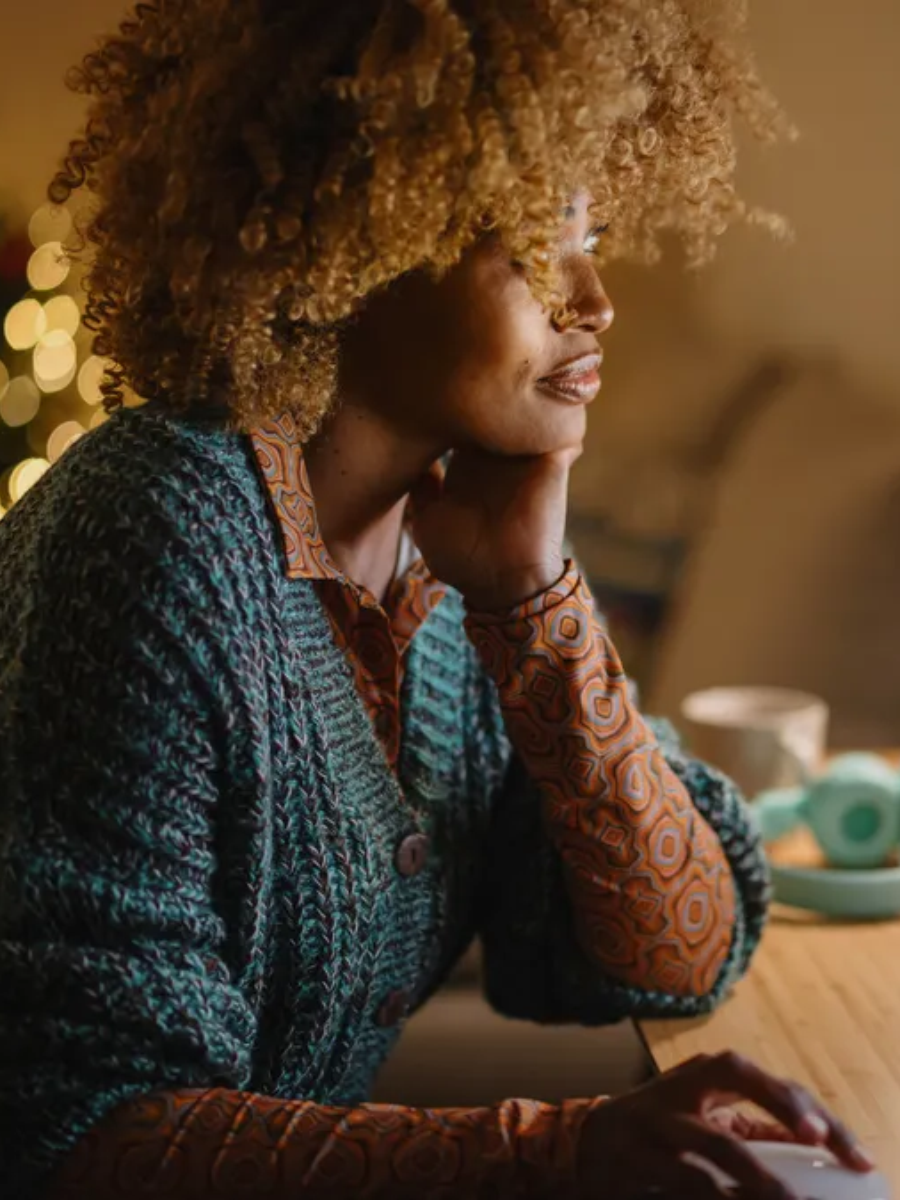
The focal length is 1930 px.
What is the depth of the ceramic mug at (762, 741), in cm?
164.7
